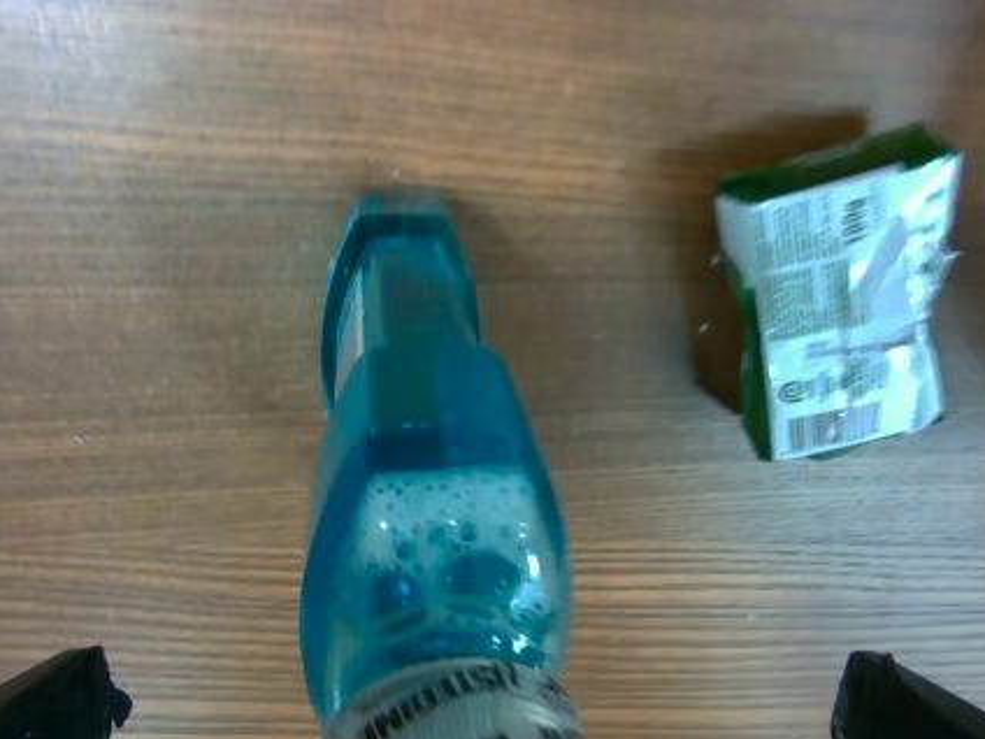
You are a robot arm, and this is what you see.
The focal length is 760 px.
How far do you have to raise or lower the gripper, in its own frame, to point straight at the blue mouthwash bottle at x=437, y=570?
1.7 cm up
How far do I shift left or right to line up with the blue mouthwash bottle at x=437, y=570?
0.4 cm to the left
